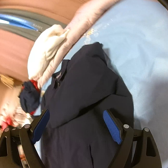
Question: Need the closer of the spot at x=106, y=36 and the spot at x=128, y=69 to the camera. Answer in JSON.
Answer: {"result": "spot at x=128, y=69"}

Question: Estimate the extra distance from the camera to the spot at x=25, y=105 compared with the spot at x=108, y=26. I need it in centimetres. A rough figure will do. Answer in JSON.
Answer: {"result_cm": 34}

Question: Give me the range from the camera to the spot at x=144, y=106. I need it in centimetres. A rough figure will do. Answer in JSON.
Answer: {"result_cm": 9}

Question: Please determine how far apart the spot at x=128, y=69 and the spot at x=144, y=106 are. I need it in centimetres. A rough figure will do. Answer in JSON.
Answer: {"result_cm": 8}

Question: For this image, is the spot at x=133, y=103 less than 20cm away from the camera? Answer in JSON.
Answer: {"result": true}

